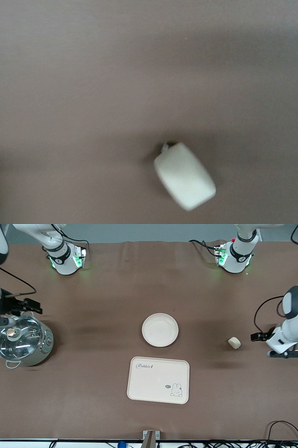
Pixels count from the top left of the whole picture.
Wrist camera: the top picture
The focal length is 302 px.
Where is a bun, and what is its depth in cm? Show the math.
Position in the image: (185, 175)
Edge pixels: (161, 147), (203, 202)
Apparent span = sqrt((203 - 161)^2 + (202 - 147)^2) = 69 px
Physical span ≈ 6.6 cm
Depth = focal length * physical span / apparent span = 302 * 6.6 / 69 = 28.9 cm
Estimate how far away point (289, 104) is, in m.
0.291
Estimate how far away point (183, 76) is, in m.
0.285
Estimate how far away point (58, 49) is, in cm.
28.0
